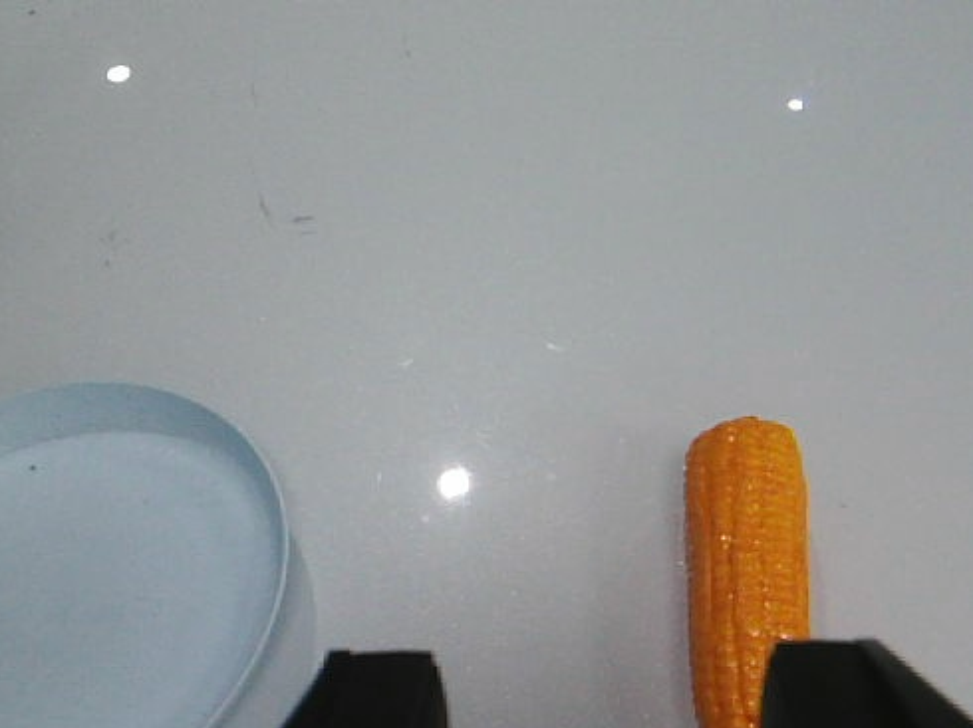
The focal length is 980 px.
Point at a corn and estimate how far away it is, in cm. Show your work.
Position in the image: (743, 471)
Opposite edges: (689, 614), (806, 611)
Size in pixels = √((806 − 689)² + (614 − 611)²) = 117 px
Real size ≈ 3.8 cm
Distance = focal length × real size / size in pixels = 980 × 3.8 / 117 = 31.8 cm
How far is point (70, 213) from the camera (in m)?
0.483
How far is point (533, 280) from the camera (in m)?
0.453
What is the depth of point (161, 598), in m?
0.368
